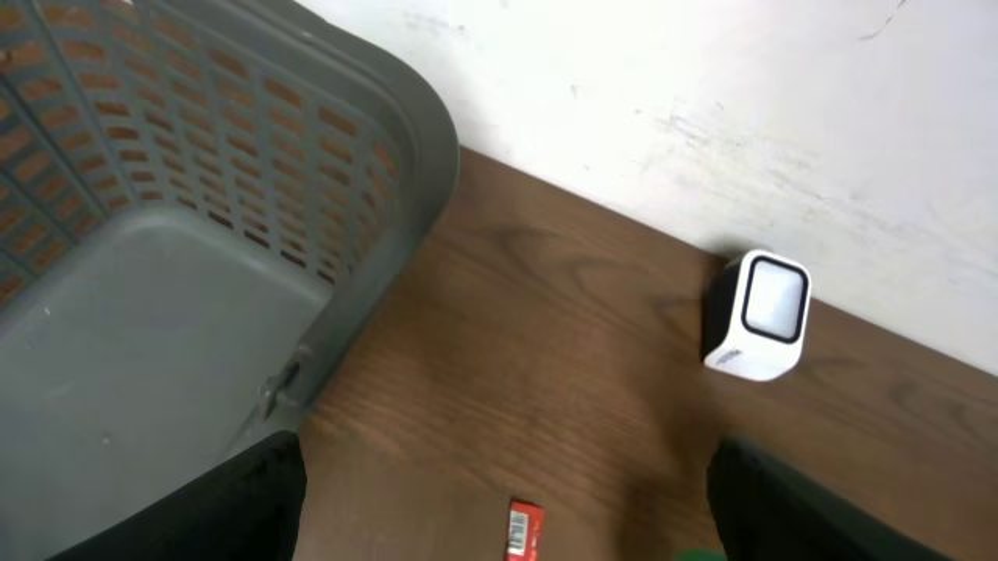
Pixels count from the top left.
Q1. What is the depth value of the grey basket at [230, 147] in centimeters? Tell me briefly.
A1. That's 37.2 centimeters.

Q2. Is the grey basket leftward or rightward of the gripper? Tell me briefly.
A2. The grey basket? left.

